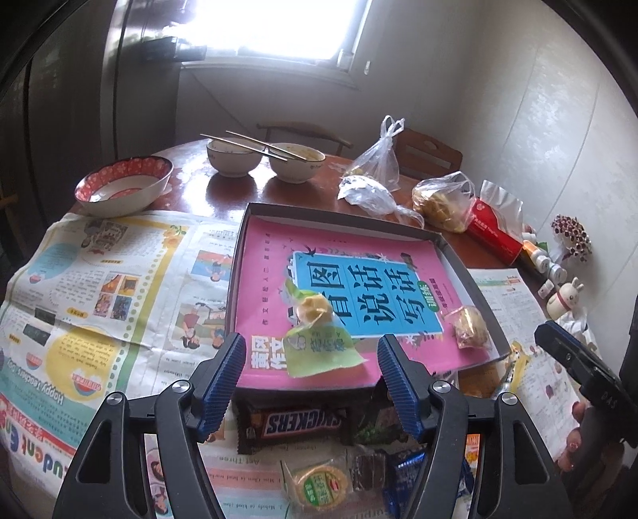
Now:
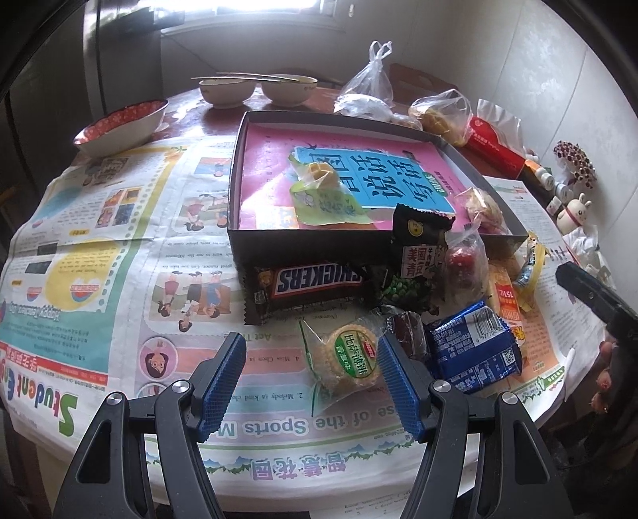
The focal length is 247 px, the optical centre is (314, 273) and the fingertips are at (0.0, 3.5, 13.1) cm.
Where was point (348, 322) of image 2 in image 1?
[321, 462]
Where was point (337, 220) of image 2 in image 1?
[326, 363]
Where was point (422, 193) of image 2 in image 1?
[414, 311]
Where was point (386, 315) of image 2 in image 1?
[356, 454]
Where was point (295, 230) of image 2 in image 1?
[285, 390]
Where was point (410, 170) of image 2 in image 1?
[405, 281]
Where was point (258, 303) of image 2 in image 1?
[249, 437]
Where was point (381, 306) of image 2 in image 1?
[353, 445]
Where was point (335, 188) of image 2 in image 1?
[327, 323]
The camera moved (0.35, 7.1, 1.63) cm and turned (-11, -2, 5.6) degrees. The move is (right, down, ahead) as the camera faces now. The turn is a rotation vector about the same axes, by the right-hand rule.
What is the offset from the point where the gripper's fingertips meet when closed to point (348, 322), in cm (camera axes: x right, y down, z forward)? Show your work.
In image 1: (321, 462)
Lens distortion: too large to triangulate
Estimated depth: about 15.6 cm
Right of the camera = (x - centre x) * depth / focal length = (348 - 314) * 15.6 / 247 = 2.1 cm
Down from the camera = (y - centre y) * depth / focal length = (322 - 273) * 15.6 / 247 = 3.1 cm
From the fingertips = (right, down, depth) - fingertips = (2.1, 3.1, 15.6) - (0.0, 3.5, 13.1) = (2.1, -0.4, 2.5) cm
Would the fingertips close on that exact spot? no
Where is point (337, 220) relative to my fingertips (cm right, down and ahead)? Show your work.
In image 1: (326, 363)
Lens distortion: small
Without the rotation = (326, 363) rotated by (11, 2, -5.6) degrees = (340, 311)
Shift in y = 311 - 220 = 91 px
Pixels from centre = 311 - 273 = 38 px
Depth = (focal length * move down - pixels from centre * move ahead) / shift = (247 * 7.1 - 38 * 1.63) / 91 = (1753.7 - 61.94) / 91 = 1691.76 / 91 = 18.6 cm
Right of the camera = (x - centre x) * depth / focal length = (337 - 314) * 18.6 / 247 = 1.7 cm
Down from the camera = (y - centre y) * depth / focal length = (220 - 273) * 18.6 / 247 = -4.0 cm
From the fingertips = (right, down, depth) - fingertips = (1.7, -4.0, 18.6) - (0.0, 3.5, 13.1) = (1.7, -7.5, 5.5) cm
Would the fingertips close on that exact spot? no
